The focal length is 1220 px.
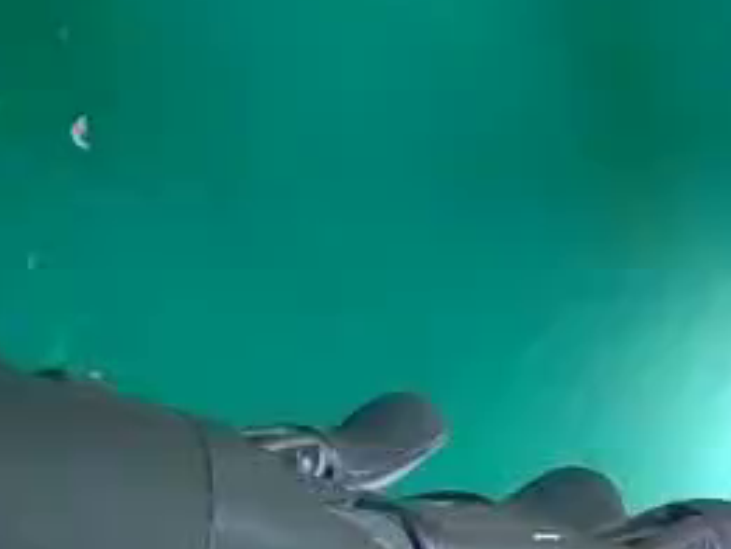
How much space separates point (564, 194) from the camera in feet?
0.93

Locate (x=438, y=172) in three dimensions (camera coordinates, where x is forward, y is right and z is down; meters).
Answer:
(0.266, 0.017, -0.023)

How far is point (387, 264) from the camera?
27.2 cm

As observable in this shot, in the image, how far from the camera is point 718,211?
0.31 metres

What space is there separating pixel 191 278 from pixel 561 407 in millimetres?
112

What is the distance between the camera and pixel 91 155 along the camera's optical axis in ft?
0.77

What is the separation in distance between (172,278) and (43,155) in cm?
3.7

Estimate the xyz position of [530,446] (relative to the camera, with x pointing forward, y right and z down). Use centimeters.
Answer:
(32.1, 4.4, 4.5)

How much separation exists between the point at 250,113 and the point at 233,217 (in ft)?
0.07

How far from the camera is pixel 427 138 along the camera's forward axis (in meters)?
0.26

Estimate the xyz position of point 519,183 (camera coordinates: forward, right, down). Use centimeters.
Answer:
(27.7, 3.6, -2.1)

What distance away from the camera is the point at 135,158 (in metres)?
0.24

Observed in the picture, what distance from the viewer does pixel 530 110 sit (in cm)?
26.9

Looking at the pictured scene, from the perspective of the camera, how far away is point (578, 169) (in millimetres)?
282

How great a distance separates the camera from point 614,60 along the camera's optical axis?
271mm
